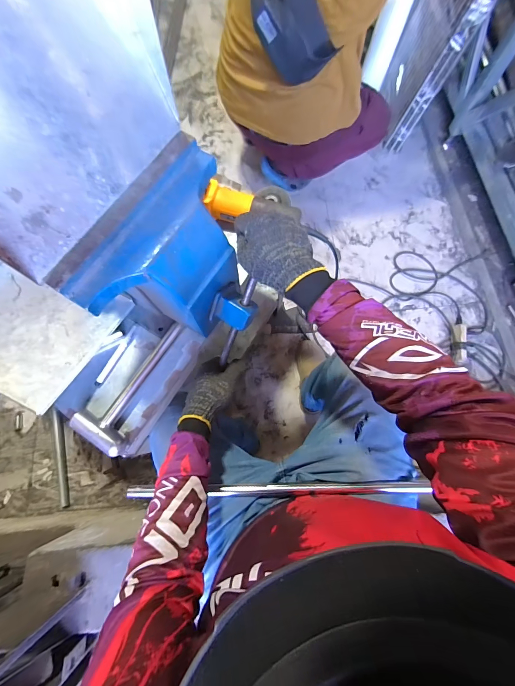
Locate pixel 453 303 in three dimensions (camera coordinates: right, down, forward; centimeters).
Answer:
(74.2, -15.1, 109.2)

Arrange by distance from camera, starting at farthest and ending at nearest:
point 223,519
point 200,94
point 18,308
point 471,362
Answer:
point 200,94
point 471,362
point 18,308
point 223,519

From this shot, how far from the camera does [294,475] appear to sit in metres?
0.514

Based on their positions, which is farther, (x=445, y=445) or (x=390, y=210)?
(x=390, y=210)

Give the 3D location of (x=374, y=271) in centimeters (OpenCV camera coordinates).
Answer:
(46.7, -28.7, 115.6)

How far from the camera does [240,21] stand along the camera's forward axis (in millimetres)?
758

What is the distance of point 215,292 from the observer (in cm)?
44.0

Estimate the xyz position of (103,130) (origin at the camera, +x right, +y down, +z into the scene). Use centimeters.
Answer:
(-16.1, -22.3, 30.3)

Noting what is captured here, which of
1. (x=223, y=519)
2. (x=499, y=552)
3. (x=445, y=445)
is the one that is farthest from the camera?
(x=223, y=519)

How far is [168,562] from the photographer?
0.338m

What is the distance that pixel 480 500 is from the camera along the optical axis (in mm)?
223

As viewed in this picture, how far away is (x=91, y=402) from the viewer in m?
0.528

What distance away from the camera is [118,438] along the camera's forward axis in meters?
0.484

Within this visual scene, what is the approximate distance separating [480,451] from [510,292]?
1190 millimetres

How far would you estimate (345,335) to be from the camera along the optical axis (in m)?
0.346

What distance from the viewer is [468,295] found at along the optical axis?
1.107 m

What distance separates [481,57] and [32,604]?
203.9cm

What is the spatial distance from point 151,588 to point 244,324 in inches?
13.44

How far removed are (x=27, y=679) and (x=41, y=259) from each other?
0.684 metres

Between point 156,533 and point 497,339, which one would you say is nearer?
point 156,533

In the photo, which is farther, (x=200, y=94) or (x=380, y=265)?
(x=200, y=94)

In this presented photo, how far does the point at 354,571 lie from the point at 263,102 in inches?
44.60

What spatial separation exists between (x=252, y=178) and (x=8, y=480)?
146.4cm
